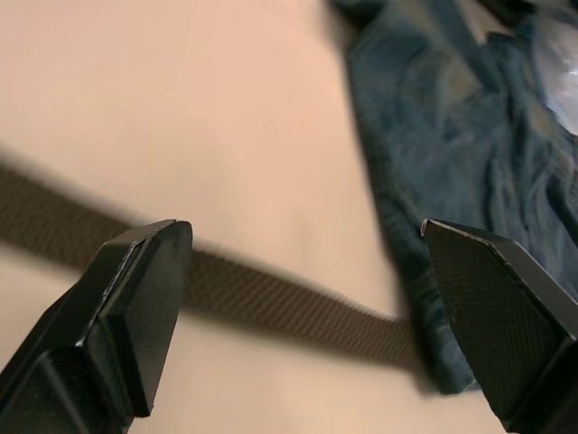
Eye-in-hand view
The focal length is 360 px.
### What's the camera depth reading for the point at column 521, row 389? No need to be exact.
6 centimetres.

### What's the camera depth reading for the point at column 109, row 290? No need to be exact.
6 centimetres.

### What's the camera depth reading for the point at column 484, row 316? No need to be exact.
7 centimetres.

